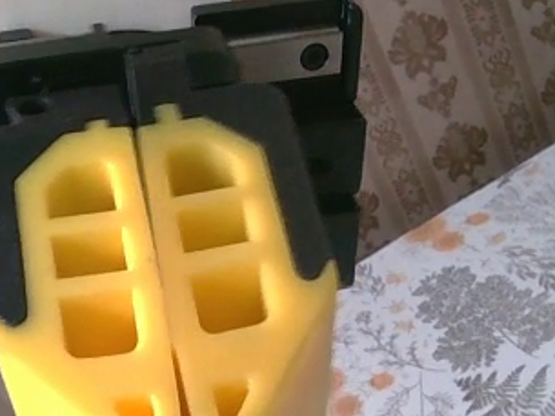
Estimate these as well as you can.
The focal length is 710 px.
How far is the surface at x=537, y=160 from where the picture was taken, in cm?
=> About 79.6 cm
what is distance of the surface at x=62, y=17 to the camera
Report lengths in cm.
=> About 13.7 cm
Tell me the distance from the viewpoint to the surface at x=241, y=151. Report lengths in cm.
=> About 11.6 cm
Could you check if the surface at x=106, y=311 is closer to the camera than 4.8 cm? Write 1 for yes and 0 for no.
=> 0
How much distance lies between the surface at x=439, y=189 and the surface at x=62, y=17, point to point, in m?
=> About 0.764 m
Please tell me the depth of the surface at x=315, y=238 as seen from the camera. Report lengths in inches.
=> About 4.3 in
